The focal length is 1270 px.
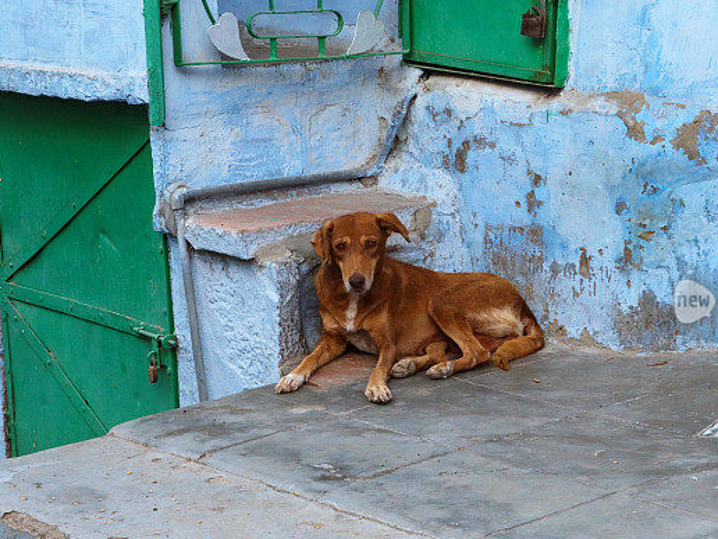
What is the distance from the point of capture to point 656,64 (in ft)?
19.5

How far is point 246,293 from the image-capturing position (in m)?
6.46

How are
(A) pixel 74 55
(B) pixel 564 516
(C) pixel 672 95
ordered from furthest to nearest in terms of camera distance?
(A) pixel 74 55
(C) pixel 672 95
(B) pixel 564 516

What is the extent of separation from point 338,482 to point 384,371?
4.05 feet

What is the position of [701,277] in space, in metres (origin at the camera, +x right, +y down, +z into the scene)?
(1.64, 0.04, 5.98)

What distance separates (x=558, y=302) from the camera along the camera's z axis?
6527 mm

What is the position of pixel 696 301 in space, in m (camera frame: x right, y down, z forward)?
(1.62, 0.15, 6.02)

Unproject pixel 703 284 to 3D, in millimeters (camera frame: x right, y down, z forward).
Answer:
(1644, 72, 5988)

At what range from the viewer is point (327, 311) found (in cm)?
627

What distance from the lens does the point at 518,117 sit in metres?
6.50

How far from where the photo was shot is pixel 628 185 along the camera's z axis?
609 centimetres

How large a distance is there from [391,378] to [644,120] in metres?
1.72

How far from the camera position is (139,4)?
6505 millimetres

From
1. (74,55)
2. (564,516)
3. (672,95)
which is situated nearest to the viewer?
(564,516)

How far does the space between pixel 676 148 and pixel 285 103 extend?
2.23 metres

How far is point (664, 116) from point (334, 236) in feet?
5.43

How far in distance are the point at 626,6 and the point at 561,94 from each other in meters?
0.57

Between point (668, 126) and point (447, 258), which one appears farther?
point (447, 258)

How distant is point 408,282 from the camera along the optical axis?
6.35 meters

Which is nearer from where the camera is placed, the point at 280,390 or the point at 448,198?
the point at 280,390

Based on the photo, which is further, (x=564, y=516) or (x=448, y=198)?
(x=448, y=198)

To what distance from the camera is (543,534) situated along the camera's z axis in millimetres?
4156

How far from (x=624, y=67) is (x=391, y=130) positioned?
1613mm
